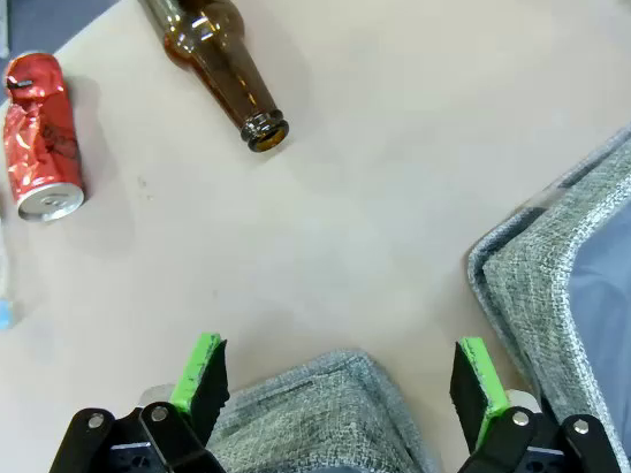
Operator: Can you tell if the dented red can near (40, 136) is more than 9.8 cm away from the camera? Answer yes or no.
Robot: yes
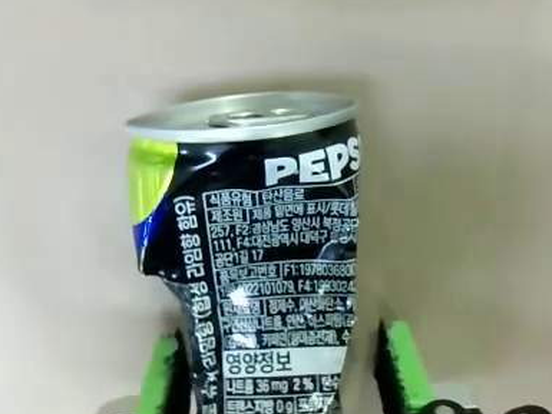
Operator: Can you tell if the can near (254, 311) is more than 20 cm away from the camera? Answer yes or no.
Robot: no
